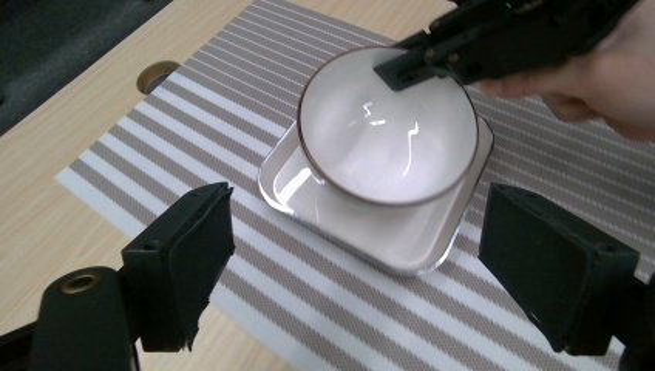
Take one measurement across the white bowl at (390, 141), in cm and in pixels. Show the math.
Physical size ≈ 11.6 cm
Edge pixels: (310, 83), (464, 174)
Apparent size = √((464 − 310)² + (174 − 83)²) = 179 px
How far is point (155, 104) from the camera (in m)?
0.331
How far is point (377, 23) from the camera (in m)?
0.363
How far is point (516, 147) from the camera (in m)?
0.278
